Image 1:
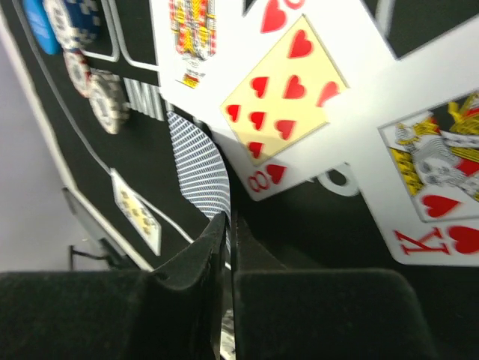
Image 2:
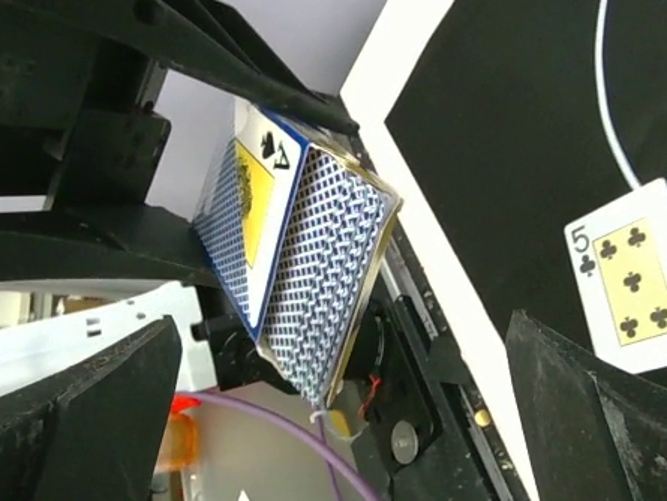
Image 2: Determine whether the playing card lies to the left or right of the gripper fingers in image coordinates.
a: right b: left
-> a
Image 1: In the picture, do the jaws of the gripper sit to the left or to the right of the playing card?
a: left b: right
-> b
